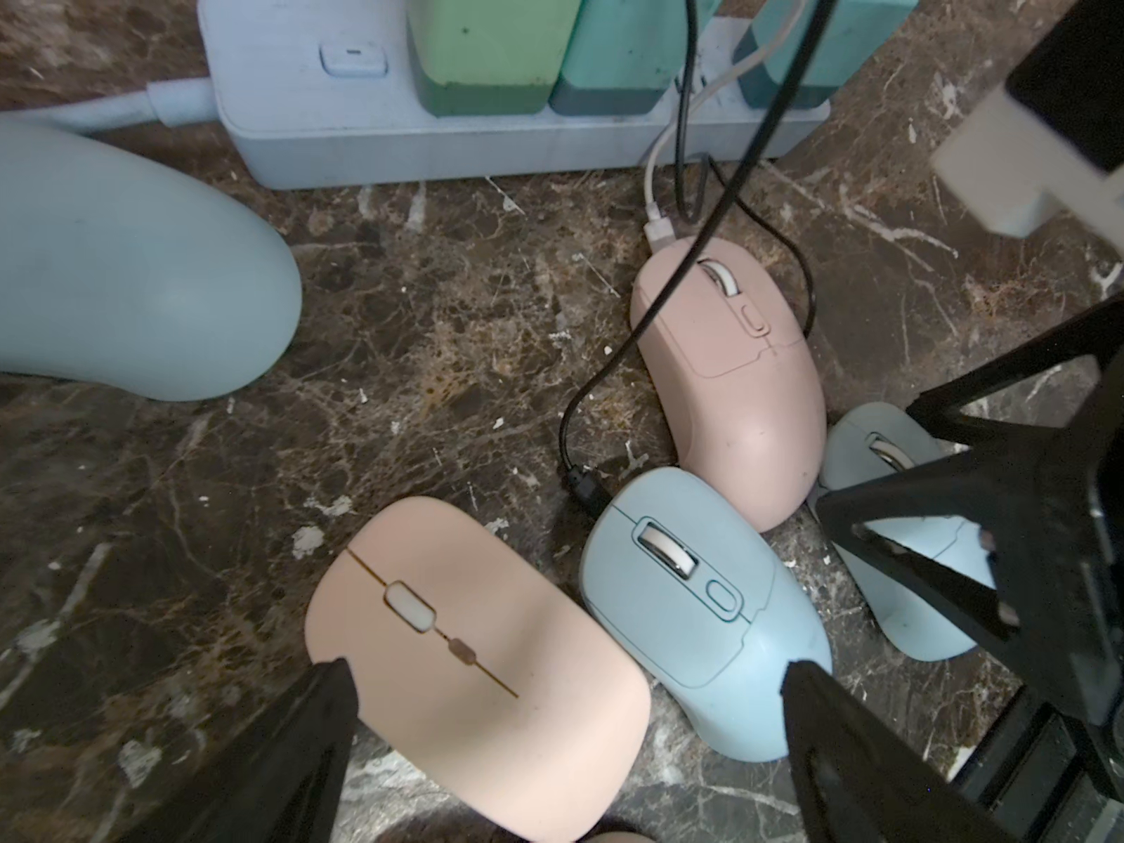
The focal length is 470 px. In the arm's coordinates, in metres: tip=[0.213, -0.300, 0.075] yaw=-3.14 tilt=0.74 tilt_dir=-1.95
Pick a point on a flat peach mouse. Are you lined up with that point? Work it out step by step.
Flat peach mouse: at (478, 657)
Going straight down, the gripper lands at: (516, 641)
Error right in the image ≈ -0.010 m
Error up in the image ≈ -0.003 m
Image right, in the arm's axes = (cos(yaw), sin(yaw)) = (cos(-3.14), sin(-3.14)) = (-1.000, -0.002)
Image up, in the arm's axes = (-sin(yaw), cos(yaw)) = (0.002, -1.000)
Move = error right × image right + error up × image up = -0.010 × (-1.000, -0.002) + (-0.003) × (0.002, -1.000) = (0.010, 0.003) m
New position = tip + move = (0.213, -0.300) + (0.010, 0.003) = (0.223, -0.297) m
Length of the move = √(0.010² + 0.003²) = 0.010 m
Lined up (within 0.02 m)? 0.010 < 0.02, so yes
